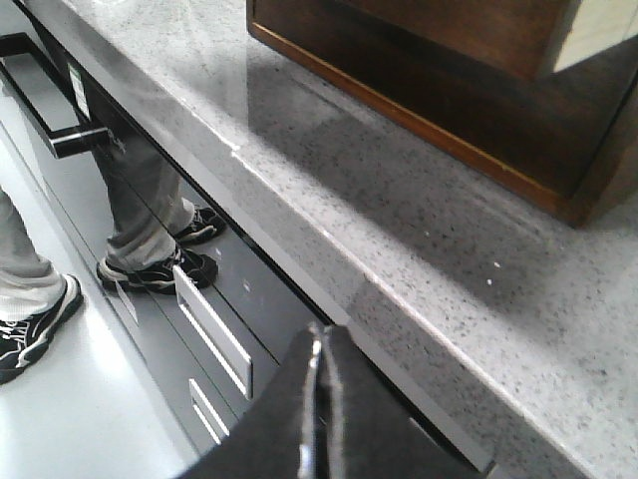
Range to point x=29, y=175? No need to be exact.
Answer: 1.64 m
Of the black bar handle near x=80, y=140 and point x=313, y=45, which one is farther from the camera?
Answer: the black bar handle near x=80, y=140
depth from camera for point x=156, y=453
No need to be exact.
Answer: 1.01 m
Point x=247, y=202 closer than 0.73 m to the lens?
Answer: yep
What is the range offset of point x=164, y=416 behind point x=570, y=170? No need to be exact.
Answer: 0.79 m
how far away is the black bar handle near x=80, y=140 from point x=570, y=170
No need to be exact.
Answer: 0.67 m
How far off is point x=164, y=416 from point x=313, y=45? No need to be exact.
Answer: 0.92 m
What is the depth value of point x=493, y=210? No need to be exact.
Answer: 0.29 m
